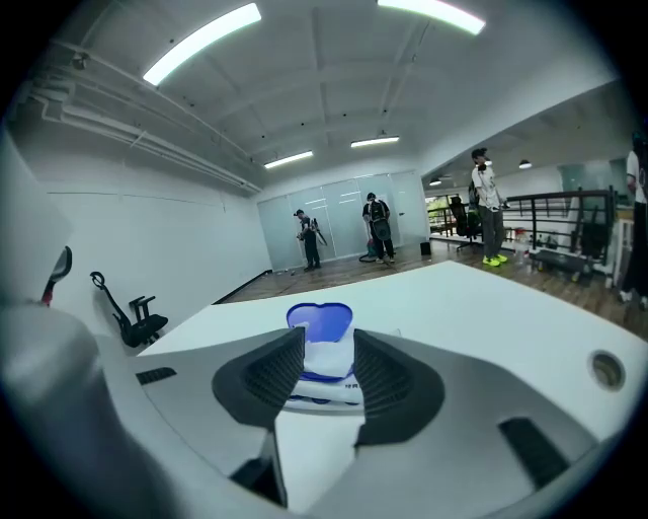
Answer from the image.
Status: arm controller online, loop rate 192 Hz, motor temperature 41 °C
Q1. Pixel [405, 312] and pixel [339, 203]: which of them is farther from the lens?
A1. From the camera's viewpoint, the farther of pixel [405, 312] and pixel [339, 203] is pixel [339, 203].

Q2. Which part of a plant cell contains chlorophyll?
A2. The chloroplast

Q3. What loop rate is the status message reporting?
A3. 192 Hz

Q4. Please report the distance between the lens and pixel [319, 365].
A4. Pixel [319, 365] lies at roughly 0.5 feet from the camera.

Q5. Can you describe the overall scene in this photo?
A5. A gripper with black ribbed jaws is over a white table, with a blue and white item between the jaws. Behind the table is a large room with white walls, a wooden floor and frosted glass panels. Several people are standing around the room, and there are black chairs and a dark railing.

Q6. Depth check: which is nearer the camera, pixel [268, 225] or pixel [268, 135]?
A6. Of pixel [268, 135] and pixel [268, 225], the one nearer the lens is pixel [268, 135].

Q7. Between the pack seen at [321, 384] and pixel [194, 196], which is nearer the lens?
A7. Comparing how far pixel [194, 196] and the pack seen at [321, 384] are from the camera, the nearer is the pack seen at [321, 384].

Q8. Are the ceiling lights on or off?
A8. They're on

